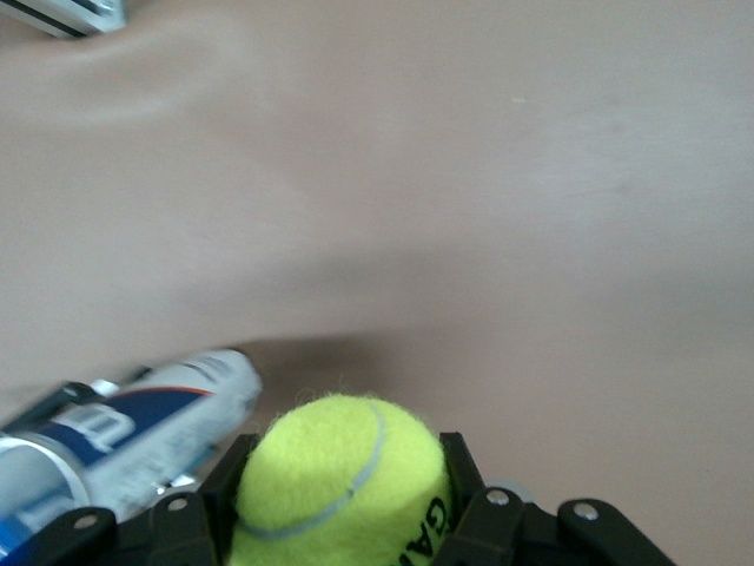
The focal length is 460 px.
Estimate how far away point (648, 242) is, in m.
0.366
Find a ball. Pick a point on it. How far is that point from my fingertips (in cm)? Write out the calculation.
Where the fingertips would meet: at (349, 451), depth ≈ 16.4 cm
Ball: at (344, 486), depth ≈ 10.4 cm
Forward = object depth - fingertip depth = 10.4 - 16.4 = -6.0 cm
Right of the fingertips ≈ 0.3 cm
Down from the fingertips ≈ -1.4 cm
Total distance = √(forward² + right² + down²) = √((-6.0)² + 0.3² + (-1.4)²) = 6.2 cm
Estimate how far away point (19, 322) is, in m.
0.481
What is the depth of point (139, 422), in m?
0.293
